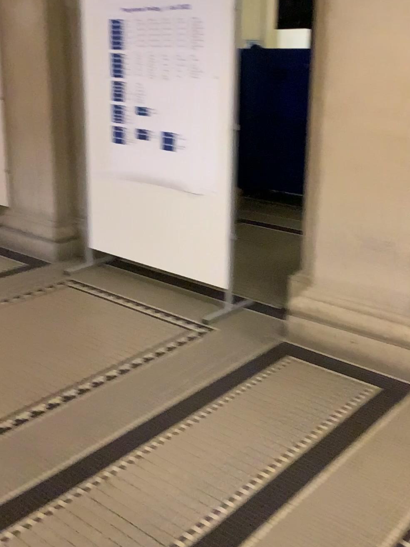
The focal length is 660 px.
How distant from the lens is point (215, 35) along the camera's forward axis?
11.1 feet

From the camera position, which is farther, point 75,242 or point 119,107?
point 75,242

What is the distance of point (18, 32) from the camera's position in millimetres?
4476

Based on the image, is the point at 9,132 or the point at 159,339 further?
the point at 9,132

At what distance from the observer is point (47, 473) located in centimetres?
236

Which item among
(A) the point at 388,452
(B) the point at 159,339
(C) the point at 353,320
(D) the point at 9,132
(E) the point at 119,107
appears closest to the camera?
(A) the point at 388,452

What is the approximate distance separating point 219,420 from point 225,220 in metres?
1.28

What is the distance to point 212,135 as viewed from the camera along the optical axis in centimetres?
356

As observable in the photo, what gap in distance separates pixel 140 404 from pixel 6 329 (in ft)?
3.63

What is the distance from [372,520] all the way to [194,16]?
2.59 metres

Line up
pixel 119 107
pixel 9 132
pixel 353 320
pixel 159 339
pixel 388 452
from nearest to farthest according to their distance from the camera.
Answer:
pixel 388 452 → pixel 353 320 → pixel 159 339 → pixel 119 107 → pixel 9 132

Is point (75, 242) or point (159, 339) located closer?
point (159, 339)

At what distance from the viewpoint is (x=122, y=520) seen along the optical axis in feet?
7.04

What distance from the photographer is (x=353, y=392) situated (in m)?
2.92

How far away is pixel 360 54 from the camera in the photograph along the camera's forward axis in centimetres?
292

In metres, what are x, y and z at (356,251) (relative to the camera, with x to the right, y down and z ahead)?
(0.73, -0.11, 3.17)

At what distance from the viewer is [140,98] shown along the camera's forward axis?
12.8ft

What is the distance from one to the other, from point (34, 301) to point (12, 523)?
6.50 feet

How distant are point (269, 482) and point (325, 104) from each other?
1.73 metres

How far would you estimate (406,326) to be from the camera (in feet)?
10.0

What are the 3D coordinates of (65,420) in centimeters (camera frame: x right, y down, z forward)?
(-55, 58, 270)

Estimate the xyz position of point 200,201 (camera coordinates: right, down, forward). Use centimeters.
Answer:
(-3, -41, 376)

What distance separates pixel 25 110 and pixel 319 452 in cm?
323
